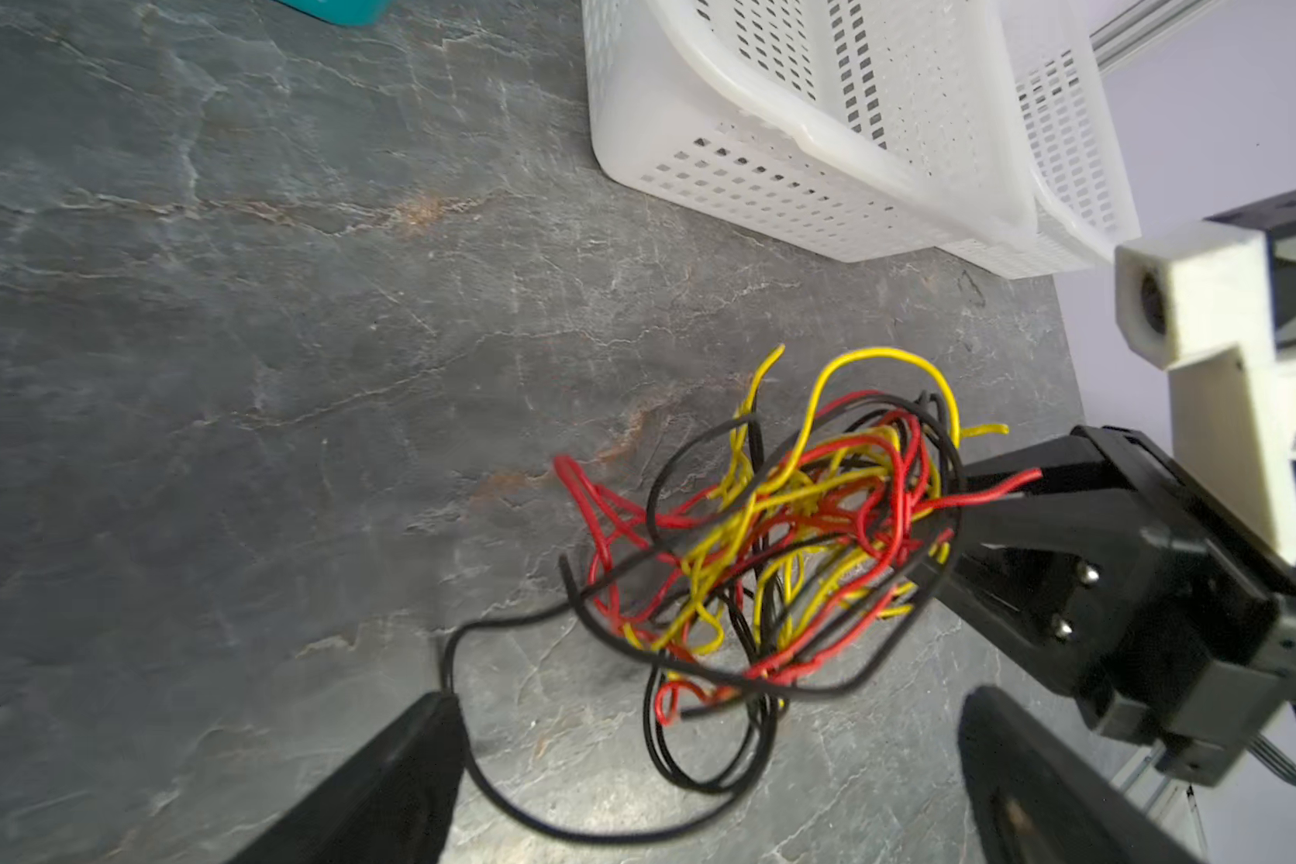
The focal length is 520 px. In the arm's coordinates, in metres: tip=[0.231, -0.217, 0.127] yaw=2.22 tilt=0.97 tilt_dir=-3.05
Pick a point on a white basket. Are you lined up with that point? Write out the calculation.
White basket: at (865, 111)
Where the gripper would land if it went straight down: (492, 671)
Error right in the image ~ 0.200 m
Error up in the image ~ 0.320 m
Image right, in the arm's axes = (cos(yaw), sin(yaw)) = (cos(2.22), sin(2.22)) = (-0.605, 0.797)
Image up, in the arm's axes = (-sin(yaw), cos(yaw)) = (-0.797, -0.605)
Move = error right * image right + error up * image up = 0.200 * (-0.605, 0.797) + 0.320 * (-0.797, -0.605) = (-0.376, -0.034) m
Goal = tip + move = (0.231, -0.217) + (-0.376, -0.034) = (-0.145, -0.251) m
Distance to move = sqrt((-0.376)**2 + (-0.034)**2) = 0.378 m
Lined up (within 0.02 m)? 0.378 >= 0.02, so no
